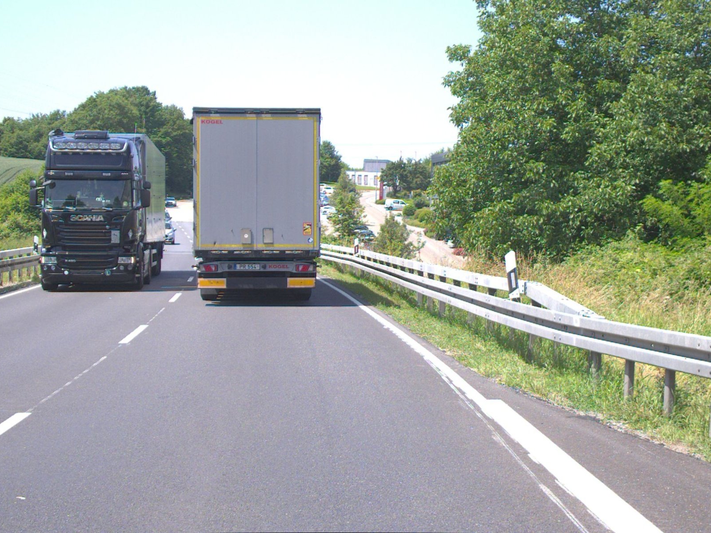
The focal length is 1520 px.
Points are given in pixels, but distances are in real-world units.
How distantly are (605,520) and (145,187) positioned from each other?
32277 millimetres

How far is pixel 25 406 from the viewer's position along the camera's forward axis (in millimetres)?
13696

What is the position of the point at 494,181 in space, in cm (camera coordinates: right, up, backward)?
(445, 271, -4887)

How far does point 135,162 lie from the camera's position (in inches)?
1516

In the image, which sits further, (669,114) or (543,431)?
(669,114)

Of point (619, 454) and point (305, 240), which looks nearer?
point (619, 454)

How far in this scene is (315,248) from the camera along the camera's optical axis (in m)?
29.9

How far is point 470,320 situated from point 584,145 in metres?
22.4

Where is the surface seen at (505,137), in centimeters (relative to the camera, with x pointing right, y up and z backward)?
(463, 395, -4702)

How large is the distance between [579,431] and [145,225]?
27516 mm

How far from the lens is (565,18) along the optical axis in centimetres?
4635

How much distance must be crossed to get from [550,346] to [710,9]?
29682mm

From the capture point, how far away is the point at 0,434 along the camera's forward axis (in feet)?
38.3

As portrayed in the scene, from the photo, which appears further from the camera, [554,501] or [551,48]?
[551,48]

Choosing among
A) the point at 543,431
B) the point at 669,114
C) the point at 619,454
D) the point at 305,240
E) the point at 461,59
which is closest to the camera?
the point at 619,454

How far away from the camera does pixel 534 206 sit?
47325 mm

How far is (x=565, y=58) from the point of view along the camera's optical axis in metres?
45.7

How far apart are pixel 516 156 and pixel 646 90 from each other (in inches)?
172

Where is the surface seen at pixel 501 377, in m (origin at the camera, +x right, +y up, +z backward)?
(1.55, -1.17, -16.24)

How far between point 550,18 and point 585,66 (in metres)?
3.08

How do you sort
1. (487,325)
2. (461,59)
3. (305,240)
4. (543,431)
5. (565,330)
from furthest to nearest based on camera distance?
(461,59), (305,240), (487,325), (565,330), (543,431)

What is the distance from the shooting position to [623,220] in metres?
48.2

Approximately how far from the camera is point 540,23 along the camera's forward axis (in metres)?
46.0
